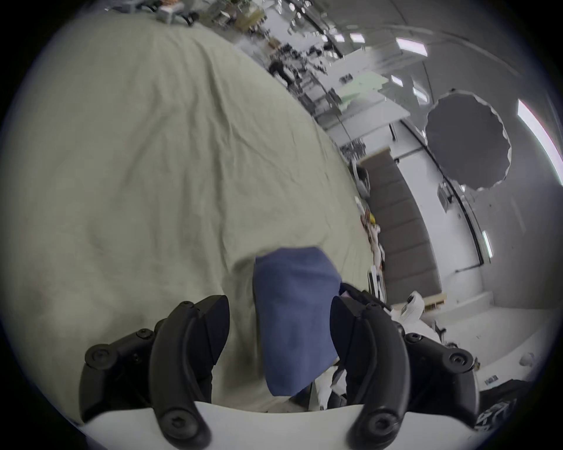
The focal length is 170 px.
<question>Does pixel (309,215) appear closer to the camera than pixel (139,218) in this picture? Format: JSON</question>
<answer>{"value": false}</answer>
<question>Estimate the camera's range to pixel (387,240). Measure in cm. Format: JSON</question>
<answer>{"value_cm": 92.5}</answer>
<question>Estimate the distance from the camera to pixel (156,226). Measure in cm. Format: JSON</question>
<answer>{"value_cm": 10.6}</answer>
<question>Tell me how far into the scene pixel (195,292) sits, measured from the camera. Measure in cm. Format: JSON</question>
<answer>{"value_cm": 11.5}</answer>
<question>If I'm looking through this camera, how far away is pixel (381,346)? Measure in cm. Format: JSON</question>
<answer>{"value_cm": 4.9}</answer>
<question>What's the range from the camera to pixel (350,141)? Measure in cm. Format: JSON</question>
<answer>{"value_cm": 255.2}</answer>
